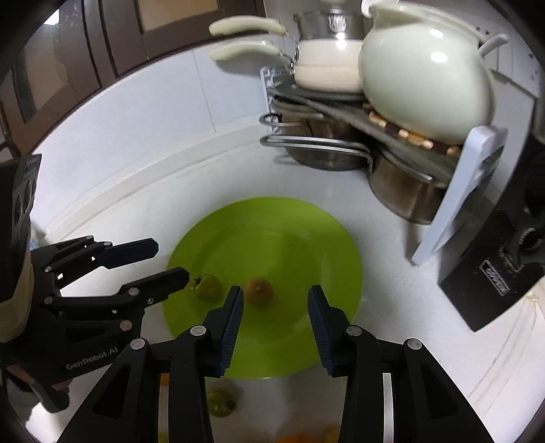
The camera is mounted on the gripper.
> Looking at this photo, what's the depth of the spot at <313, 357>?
It's 14.9 centimetres away.
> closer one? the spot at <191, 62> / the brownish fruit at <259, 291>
It looks like the brownish fruit at <259, 291> is nearer.
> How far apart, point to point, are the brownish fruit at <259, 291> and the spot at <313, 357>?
The distance is about 7.6 centimetres.
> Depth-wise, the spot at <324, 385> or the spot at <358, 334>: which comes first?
The spot at <358, 334> is in front.
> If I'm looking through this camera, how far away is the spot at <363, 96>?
Maybe 21.5 centimetres.
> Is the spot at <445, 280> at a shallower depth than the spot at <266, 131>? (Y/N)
Y
